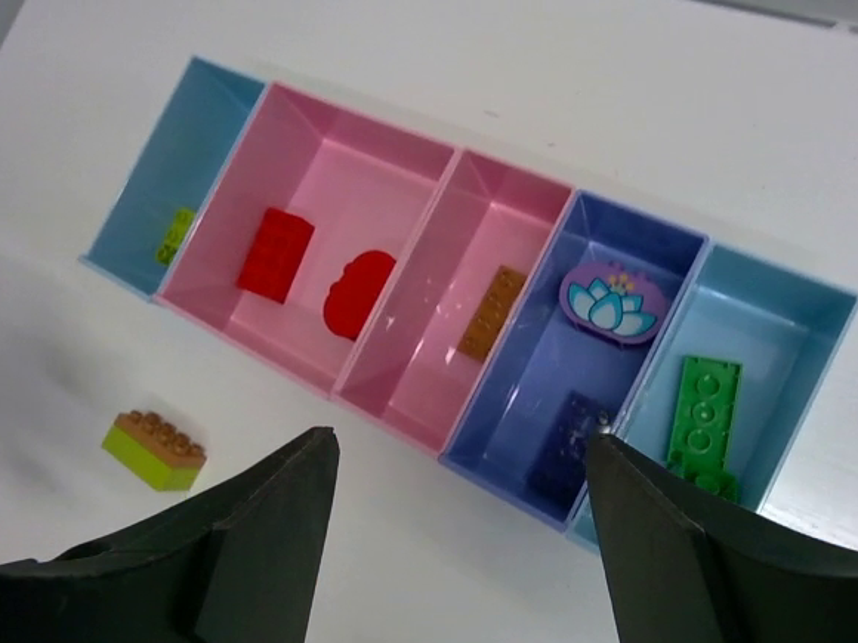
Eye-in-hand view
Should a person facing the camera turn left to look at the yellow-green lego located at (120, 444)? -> no
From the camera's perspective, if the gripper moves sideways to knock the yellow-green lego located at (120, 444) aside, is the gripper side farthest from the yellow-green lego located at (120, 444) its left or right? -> right
